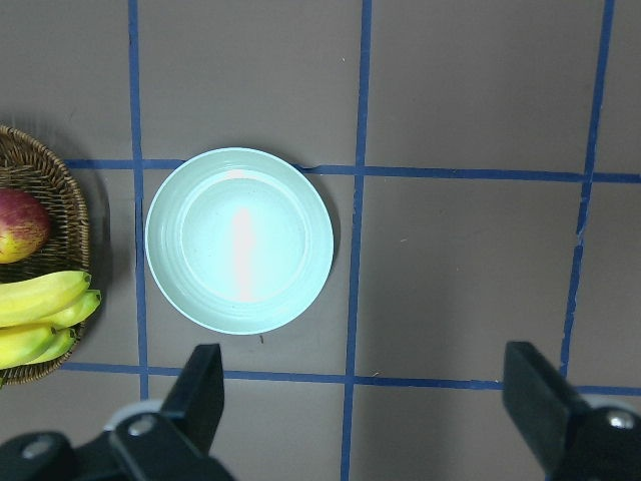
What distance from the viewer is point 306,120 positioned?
492 mm

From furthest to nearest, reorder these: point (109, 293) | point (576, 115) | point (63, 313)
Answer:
1. point (109, 293)
2. point (576, 115)
3. point (63, 313)

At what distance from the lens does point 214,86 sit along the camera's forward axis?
48.9cm

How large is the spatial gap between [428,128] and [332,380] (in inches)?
11.79

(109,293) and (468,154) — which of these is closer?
(468,154)

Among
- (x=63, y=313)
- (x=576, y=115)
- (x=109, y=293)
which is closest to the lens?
(x=63, y=313)

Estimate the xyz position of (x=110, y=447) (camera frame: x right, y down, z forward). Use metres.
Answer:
(-0.044, 0.042, 0.094)

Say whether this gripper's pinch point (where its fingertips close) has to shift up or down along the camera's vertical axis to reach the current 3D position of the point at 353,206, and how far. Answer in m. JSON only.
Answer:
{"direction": "up", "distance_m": 0.073}

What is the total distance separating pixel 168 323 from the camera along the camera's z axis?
53.3 centimetres

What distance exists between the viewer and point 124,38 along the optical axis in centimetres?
48.4

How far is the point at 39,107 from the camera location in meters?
0.498

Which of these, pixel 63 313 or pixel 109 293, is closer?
pixel 63 313

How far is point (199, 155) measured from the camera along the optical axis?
47.7cm

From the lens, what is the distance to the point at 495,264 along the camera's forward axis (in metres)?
0.511

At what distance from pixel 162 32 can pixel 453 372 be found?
483 millimetres

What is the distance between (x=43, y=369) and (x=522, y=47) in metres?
0.605

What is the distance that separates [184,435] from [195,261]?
421mm

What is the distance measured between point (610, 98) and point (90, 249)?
578mm

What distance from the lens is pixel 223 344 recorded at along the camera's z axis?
21.10 inches

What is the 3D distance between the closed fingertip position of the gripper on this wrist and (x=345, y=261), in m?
0.357

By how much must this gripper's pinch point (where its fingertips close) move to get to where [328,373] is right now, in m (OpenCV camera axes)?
(-0.012, 0.116, 0.379)

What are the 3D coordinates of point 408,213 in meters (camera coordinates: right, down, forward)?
(0.085, -0.027, 0.505)

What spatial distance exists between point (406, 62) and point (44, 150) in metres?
0.378

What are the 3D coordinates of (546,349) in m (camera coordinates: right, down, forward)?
(0.244, 0.124, 0.525)

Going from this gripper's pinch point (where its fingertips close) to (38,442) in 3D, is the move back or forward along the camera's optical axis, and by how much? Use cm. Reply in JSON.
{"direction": "back", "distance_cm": 6.6}

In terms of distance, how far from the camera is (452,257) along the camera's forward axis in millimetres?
511

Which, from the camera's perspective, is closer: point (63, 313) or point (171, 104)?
point (63, 313)
